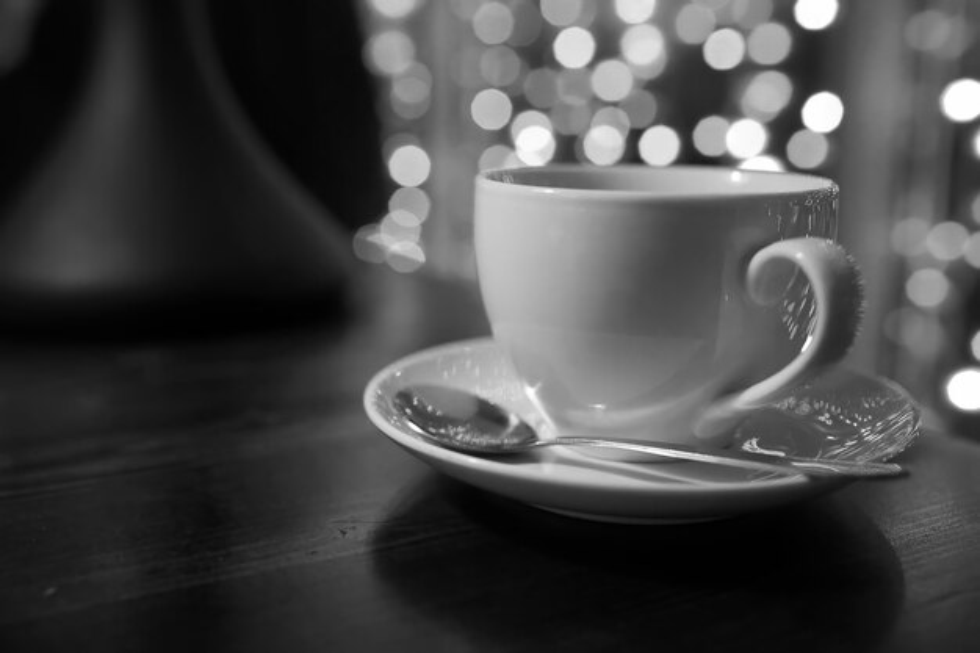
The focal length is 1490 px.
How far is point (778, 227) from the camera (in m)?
0.37
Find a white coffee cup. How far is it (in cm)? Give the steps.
Location: (662, 292)
Edges: (481, 282), (860, 301)
Size in the image = √((860 − 481)² + (301 − 282)²) = 379 px
Real size ≈ 9.6 cm
Distance from the camera = focal length × real size ÷ size in the image = 1490 × 9.6 ÷ 379 = 37.7 cm
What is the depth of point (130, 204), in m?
0.54
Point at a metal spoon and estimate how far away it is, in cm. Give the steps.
Location: (515, 437)
Edges: (398, 409), (896, 475)
Size in the image = √((896 − 398)² + (475 − 409)²) = 502 px
Real size ≈ 13.5 cm
Distance from the camera = focal length × real size ÷ size in the image = 1490 × 13.5 ÷ 502 = 40.1 cm
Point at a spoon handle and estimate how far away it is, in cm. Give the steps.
Location: (741, 459)
Edges: (540, 440), (904, 472)
Size in the image = √((904 − 540)² + (472 − 440)²) = 365 px
Real size ≈ 8.6 cm
Distance from the camera = focal length × real size ÷ size in the image = 1490 × 8.6 ÷ 365 = 35.1 cm
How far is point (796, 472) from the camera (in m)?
0.35
